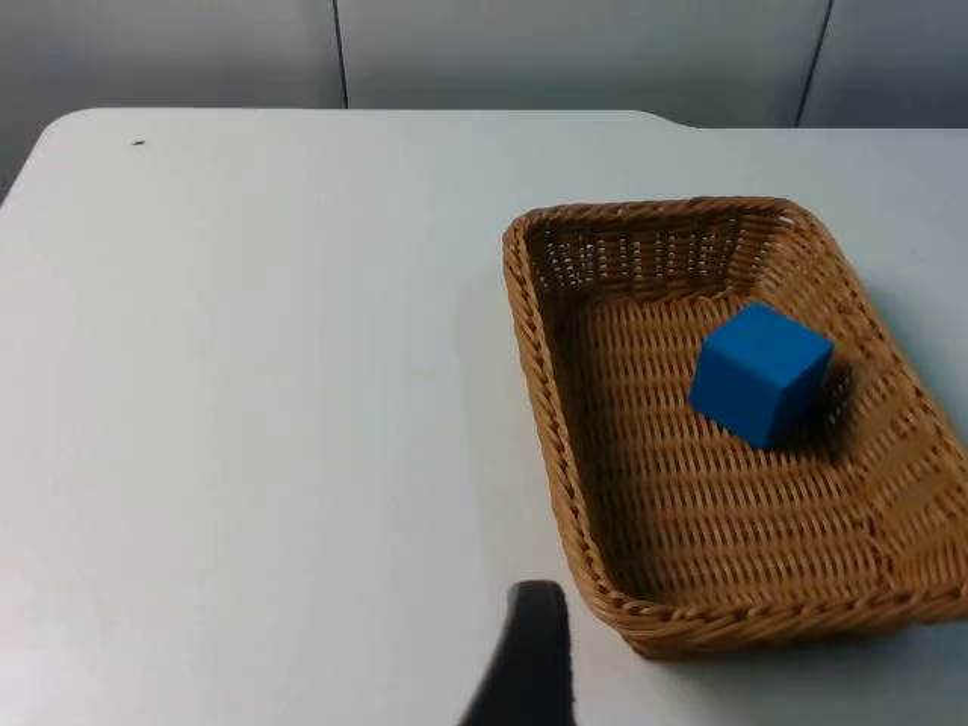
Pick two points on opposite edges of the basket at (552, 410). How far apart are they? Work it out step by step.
Physical size ≈ 19.7 cm
Opposite edges: (542, 443), (922, 388)
Size in the image = √((922 − 542)² + (443 − 388)²) = 384 px
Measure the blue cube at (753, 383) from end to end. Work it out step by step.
Physical size ≈ 7.2 cm
Opposite edges: (728, 432), (789, 317)
Size in the image = √((789 − 728)² + (432 − 317)²) = 130 px
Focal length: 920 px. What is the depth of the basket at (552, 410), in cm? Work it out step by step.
Distance from the camera = focal length × physical size ÷ size in the image = 920 × 19.7 ÷ 384 = 47.2 cm
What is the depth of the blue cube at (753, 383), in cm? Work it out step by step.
Distance from the camera = focal length × physical size ÷ size in the image = 920 × 7.2 ÷ 130 = 51.0 cm
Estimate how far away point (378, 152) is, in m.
0.752
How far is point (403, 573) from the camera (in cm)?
47.5
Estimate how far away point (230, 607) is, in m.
0.462
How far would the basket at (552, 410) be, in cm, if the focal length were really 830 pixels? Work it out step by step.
Distance from the camera = focal length × physical size ÷ size in the image = 830 × 19.7 ÷ 384 = 42.6 cm
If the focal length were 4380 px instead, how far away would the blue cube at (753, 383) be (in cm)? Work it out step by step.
Distance from the camera = focal length × physical size ÷ size in the image = 4380 × 7.2 ÷ 130 = 242.6 cm
